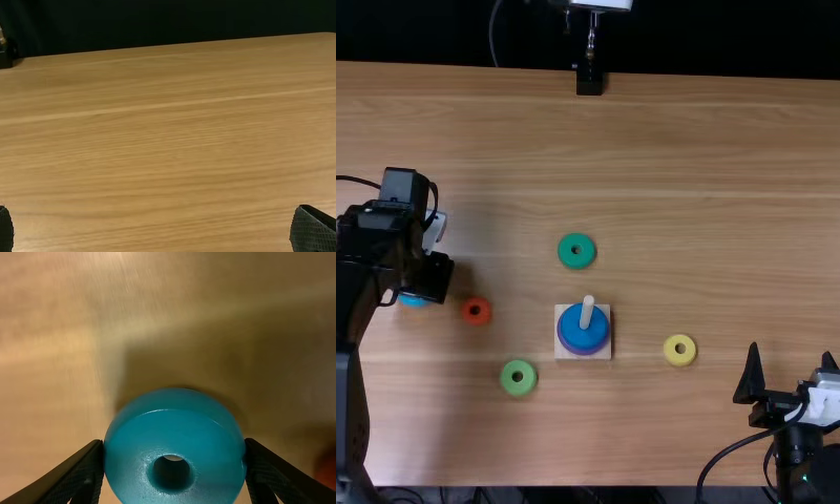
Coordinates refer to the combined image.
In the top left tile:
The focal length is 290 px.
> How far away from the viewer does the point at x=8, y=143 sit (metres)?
0.357 metres
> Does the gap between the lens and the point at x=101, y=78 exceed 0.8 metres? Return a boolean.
False
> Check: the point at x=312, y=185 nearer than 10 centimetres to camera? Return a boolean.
False
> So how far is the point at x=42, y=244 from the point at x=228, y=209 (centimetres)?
17.0 centimetres
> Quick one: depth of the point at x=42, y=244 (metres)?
0.248 metres
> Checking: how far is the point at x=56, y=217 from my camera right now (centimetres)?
27.1 centimetres
